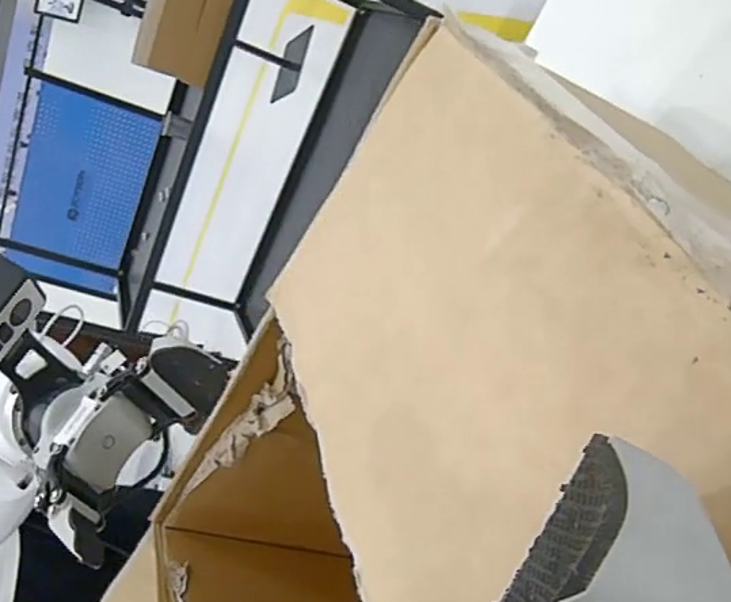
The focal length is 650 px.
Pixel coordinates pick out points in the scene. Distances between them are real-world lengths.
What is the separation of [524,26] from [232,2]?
672mm

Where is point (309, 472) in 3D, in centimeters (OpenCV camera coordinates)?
(-3.4, 9.5, 35.8)

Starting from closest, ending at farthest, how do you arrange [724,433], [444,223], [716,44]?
[724,433]
[444,223]
[716,44]

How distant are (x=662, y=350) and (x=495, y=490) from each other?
4.7 centimetres

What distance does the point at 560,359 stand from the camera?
0.16 m

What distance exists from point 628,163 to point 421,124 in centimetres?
8.6

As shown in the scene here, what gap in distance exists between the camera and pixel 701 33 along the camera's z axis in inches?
13.93

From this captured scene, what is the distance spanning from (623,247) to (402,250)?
8.2 centimetres

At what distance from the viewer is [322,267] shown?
26.5cm

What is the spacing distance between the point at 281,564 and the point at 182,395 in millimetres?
124

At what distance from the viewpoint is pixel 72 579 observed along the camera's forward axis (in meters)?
0.91

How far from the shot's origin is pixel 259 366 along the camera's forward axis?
1.043 feet

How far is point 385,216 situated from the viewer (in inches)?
9.36

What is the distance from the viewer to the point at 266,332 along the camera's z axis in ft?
1.02

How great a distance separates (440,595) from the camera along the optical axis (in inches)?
6.19

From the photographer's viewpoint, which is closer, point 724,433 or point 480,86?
point 724,433

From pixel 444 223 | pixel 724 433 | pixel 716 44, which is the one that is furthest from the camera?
pixel 716 44

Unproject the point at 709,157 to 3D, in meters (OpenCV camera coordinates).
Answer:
(0.150, -0.062, 0.330)

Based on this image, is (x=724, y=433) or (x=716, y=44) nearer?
(x=724, y=433)

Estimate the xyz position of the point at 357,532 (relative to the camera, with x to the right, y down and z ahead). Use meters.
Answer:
(-0.003, 0.069, 0.191)

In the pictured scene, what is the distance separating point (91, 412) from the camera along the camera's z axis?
0.36 meters

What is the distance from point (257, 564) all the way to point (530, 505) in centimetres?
27.5
